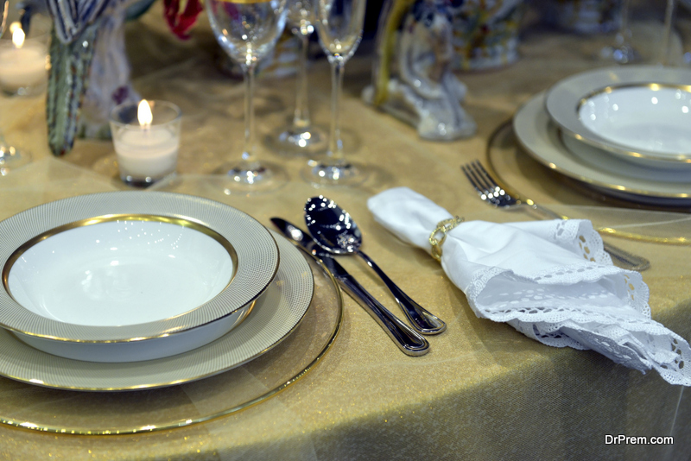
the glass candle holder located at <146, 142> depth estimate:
82.0 centimeters
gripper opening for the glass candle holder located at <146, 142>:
5.6 centimeters
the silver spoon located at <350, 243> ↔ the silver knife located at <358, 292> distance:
6.5 centimeters
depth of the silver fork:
81.9 centimeters
